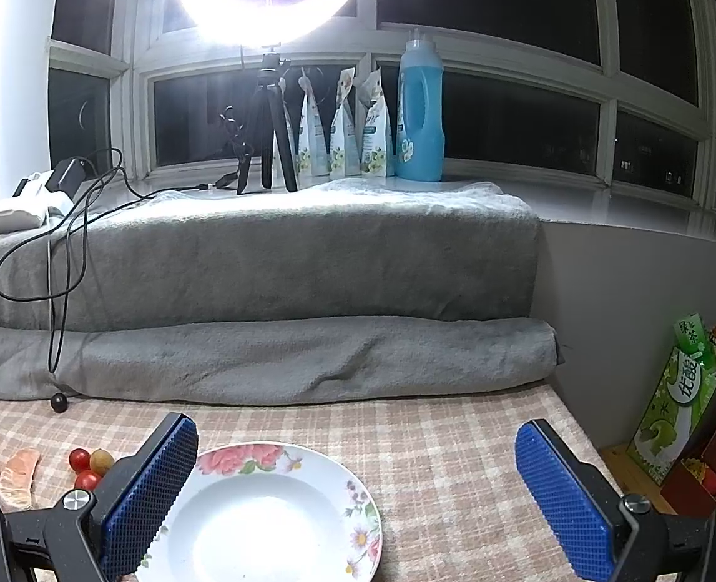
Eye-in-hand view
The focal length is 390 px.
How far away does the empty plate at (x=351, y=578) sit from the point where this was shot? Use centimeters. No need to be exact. 19 centimeters
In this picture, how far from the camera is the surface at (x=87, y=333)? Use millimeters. 383 millimeters
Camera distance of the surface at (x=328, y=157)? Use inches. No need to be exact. 30 inches
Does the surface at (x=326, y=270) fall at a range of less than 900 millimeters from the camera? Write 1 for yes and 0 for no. 1
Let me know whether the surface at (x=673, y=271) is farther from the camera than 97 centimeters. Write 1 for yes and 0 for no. 0
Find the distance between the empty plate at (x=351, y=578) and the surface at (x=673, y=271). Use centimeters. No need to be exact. 60 centimeters
